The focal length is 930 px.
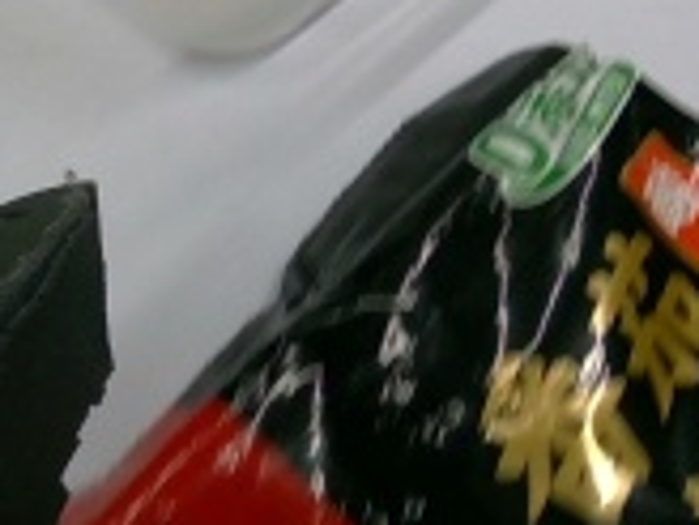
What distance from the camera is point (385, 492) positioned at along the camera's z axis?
13.0 centimetres

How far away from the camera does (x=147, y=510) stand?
0.128m

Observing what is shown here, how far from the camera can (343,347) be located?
138 millimetres

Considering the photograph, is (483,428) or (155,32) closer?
(483,428)

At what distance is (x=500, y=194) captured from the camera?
15.1 centimetres

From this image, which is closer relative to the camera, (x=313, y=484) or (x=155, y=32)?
(x=313, y=484)

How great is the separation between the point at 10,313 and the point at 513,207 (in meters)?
0.093

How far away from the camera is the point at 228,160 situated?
20.1cm

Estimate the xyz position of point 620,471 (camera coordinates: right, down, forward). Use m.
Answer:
(0.037, 0.028, 0.130)

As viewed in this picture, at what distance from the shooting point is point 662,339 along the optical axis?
140 millimetres

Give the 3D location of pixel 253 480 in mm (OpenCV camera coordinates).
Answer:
(-13, 30, 130)

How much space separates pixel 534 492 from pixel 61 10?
0.550 ft

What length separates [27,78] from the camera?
0.216 meters

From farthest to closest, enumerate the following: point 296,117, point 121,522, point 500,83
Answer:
point 296,117
point 500,83
point 121,522

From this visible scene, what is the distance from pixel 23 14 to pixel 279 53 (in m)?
0.068

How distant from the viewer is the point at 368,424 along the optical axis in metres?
0.133

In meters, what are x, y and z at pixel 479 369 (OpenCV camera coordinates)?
(0.019, 0.015, 0.135)

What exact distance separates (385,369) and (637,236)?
0.046 metres

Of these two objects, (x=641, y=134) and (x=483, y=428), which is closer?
(x=483, y=428)

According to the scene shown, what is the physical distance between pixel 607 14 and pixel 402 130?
0.207 ft

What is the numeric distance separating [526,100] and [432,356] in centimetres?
5.4

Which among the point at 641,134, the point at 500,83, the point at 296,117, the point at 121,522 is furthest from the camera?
the point at 296,117

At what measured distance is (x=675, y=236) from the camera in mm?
149
